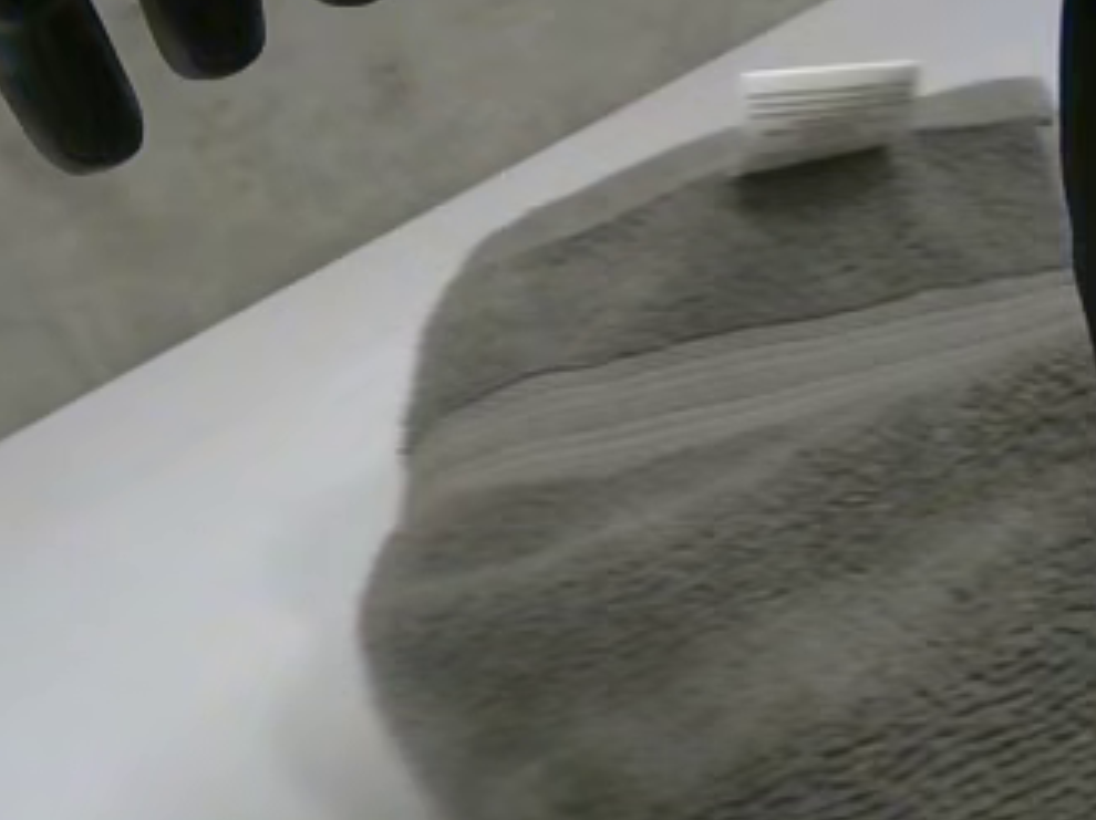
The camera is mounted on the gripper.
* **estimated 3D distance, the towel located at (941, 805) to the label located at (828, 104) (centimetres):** 20.3
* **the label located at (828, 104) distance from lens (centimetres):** 33.2
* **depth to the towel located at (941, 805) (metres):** 0.189
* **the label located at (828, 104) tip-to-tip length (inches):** 1.8
